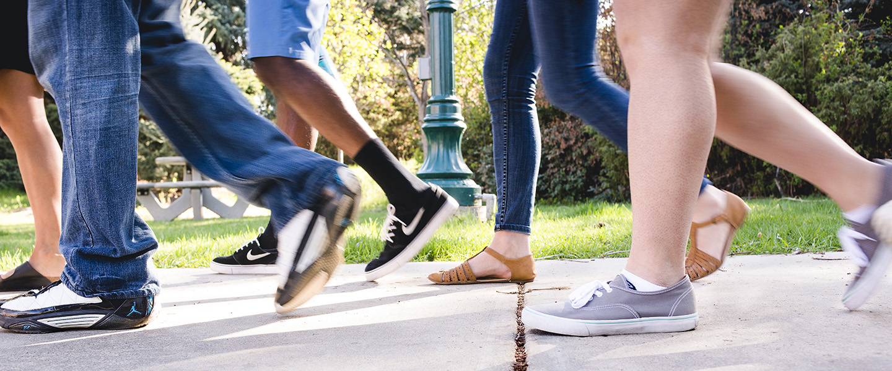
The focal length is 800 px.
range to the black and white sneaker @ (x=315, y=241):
127 cm
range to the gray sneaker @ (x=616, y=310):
125 cm
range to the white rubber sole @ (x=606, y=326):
125 cm
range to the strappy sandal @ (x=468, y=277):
181 cm
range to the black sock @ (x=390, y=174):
165 cm
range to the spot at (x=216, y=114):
136 cm
